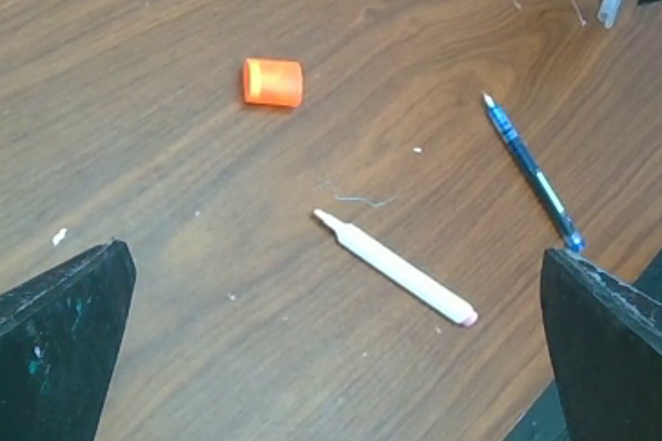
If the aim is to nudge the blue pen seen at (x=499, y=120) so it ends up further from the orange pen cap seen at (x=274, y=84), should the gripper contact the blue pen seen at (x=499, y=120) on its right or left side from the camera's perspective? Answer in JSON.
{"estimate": "left"}

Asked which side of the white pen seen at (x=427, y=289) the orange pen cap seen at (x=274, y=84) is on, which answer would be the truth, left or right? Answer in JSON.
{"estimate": "left"}

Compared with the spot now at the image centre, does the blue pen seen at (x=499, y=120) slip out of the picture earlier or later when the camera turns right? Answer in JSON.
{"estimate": "later"}

